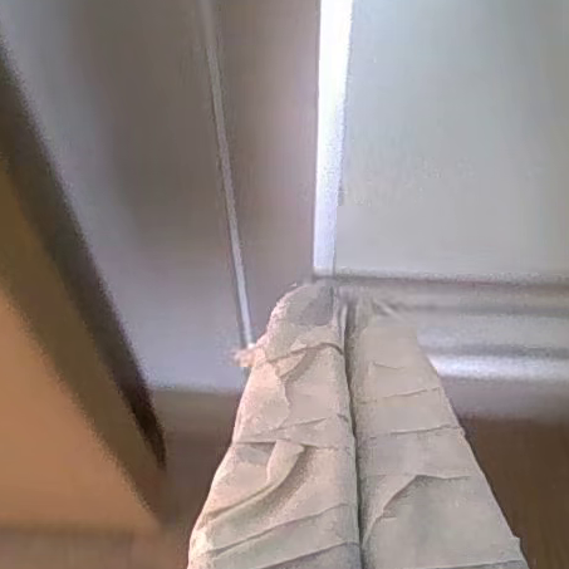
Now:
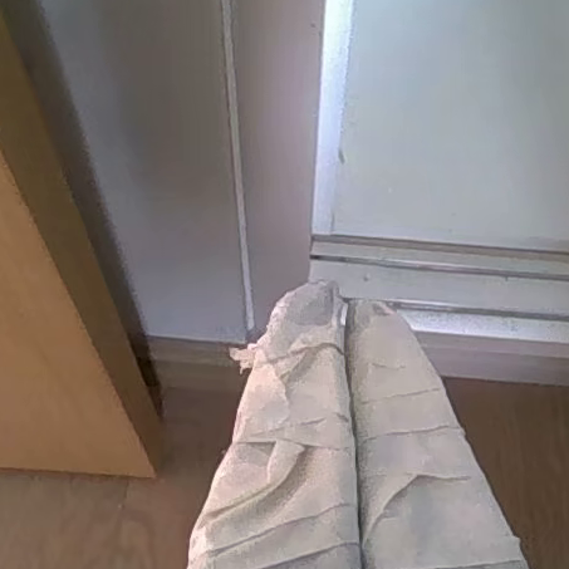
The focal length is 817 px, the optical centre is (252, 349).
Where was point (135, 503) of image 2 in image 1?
[140, 556]
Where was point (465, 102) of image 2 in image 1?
[465, 132]
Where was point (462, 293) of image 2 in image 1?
[469, 334]
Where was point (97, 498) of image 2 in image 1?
[101, 549]
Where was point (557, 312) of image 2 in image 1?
[567, 350]
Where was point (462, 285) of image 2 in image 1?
[469, 326]
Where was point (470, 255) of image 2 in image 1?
[476, 294]
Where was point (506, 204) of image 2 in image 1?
[511, 238]
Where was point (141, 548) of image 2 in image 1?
out of view
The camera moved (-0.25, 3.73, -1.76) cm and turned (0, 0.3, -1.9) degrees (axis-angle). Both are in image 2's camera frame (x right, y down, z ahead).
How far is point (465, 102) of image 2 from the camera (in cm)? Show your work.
In image 1: (465, 132)
Lens distortion: small
Without the rotation = (465, 132) rotated by (0, -0.3, 1.9) degrees = (468, 139)
Parallax in y = 139 - 102 = 37 px
Pixels from centre = 139 - 349 = -210 px
Depth = (focal length * move down - pixels from centre * move ahead) / parallax = (817 * 3.73 - (-210) * (-1.76)) / 37 = (3047.41 - 369.6) / 37 = 2677.81 / 37 = 72.4 cm
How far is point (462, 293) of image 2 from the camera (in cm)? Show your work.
In image 1: (469, 334)
Lens distortion: small
Without the rotation = (469, 334) rotated by (0, -0.3, 1.9) degrees = (465, 341)
Parallax in y = 341 - 293 = 48 px
Pixels from centre = 341 - 349 = -8 px
Depth = (focal length * move down - pixels from centre * move ahead) / parallax = (817 * 3.73 - (-8) * (-1.76)) / 48 = (3047.41 - 14.08) / 48 = 3033.33 / 48 = 63.2 cm
